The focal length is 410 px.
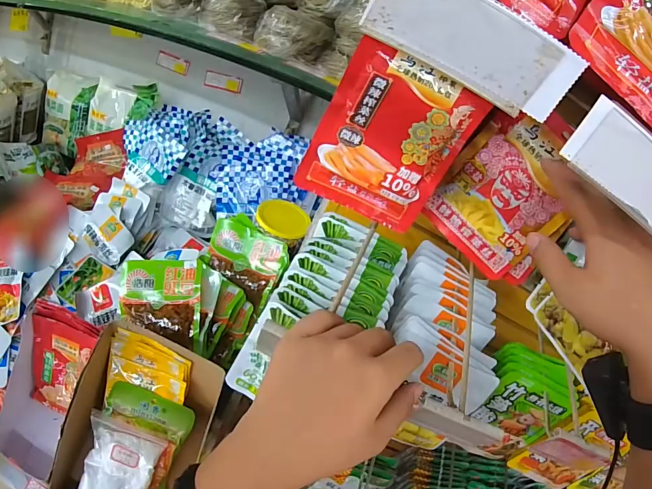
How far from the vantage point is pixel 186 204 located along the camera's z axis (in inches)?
33.86

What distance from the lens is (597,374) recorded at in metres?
0.246

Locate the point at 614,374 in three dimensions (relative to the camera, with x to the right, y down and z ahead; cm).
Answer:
(20.6, 8.8, 22.9)

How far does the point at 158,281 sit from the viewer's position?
606mm

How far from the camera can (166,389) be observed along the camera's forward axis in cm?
52.3

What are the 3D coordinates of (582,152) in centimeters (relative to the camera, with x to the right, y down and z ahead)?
(11.9, -4.9, 16.4)

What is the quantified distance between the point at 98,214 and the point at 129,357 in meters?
0.361

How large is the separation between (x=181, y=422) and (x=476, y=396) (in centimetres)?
40.5

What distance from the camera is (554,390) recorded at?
399 millimetres

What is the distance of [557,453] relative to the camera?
0.962ft

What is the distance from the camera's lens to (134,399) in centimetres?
50.3

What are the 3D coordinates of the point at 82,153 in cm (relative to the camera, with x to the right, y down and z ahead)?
(-63.6, -25.6, 90.8)

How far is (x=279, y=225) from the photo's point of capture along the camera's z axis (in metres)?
0.724

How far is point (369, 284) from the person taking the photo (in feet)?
1.404

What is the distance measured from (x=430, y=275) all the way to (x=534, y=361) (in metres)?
0.164
